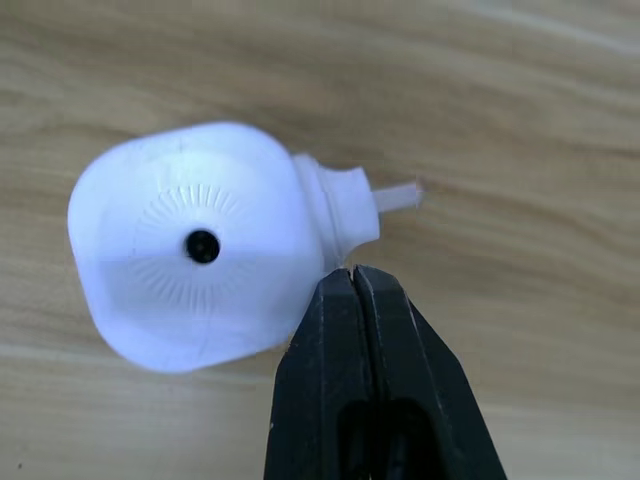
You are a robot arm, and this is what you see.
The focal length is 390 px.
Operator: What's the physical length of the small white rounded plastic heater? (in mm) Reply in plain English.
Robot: 103 millimetres end to end.
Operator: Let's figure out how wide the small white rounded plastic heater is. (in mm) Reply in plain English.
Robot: Around 55 millimetres, I'd say.
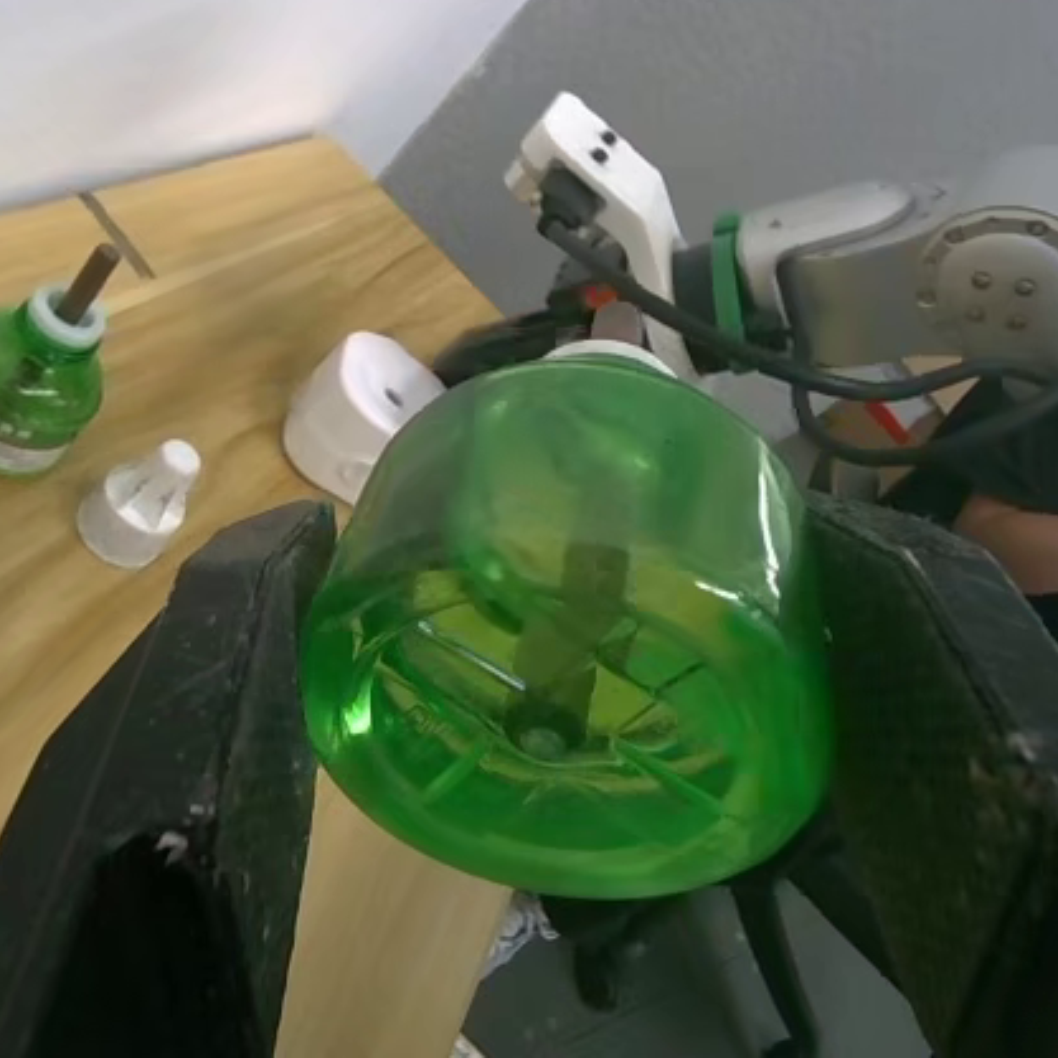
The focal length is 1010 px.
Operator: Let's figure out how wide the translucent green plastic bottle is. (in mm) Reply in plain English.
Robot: Around 43 millimetres, I'd say.
